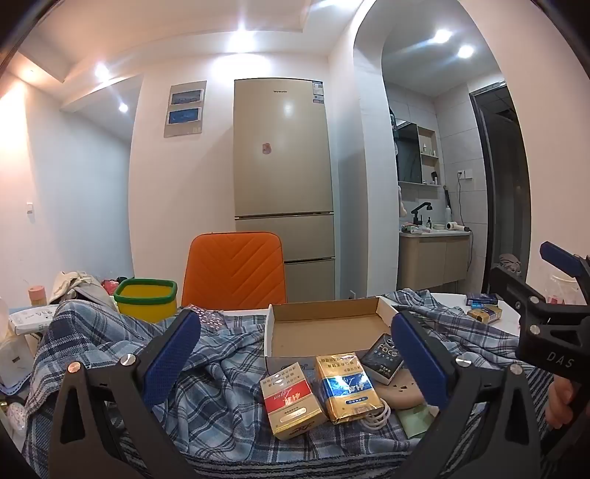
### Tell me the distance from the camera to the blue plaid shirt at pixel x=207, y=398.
8.5 inches

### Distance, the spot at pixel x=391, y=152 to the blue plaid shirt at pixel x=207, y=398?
59.6 inches

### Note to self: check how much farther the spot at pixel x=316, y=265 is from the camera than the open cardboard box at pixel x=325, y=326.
30.5 inches

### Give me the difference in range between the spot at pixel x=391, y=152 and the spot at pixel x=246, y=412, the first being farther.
42.1 inches

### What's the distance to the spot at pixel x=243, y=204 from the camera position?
42.9 inches

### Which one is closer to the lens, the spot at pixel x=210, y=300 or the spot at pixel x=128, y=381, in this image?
the spot at pixel x=128, y=381

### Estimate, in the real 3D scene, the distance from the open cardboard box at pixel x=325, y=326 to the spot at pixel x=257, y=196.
32.4 inches

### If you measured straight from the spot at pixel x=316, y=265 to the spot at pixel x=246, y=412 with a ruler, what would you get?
39.6 inches

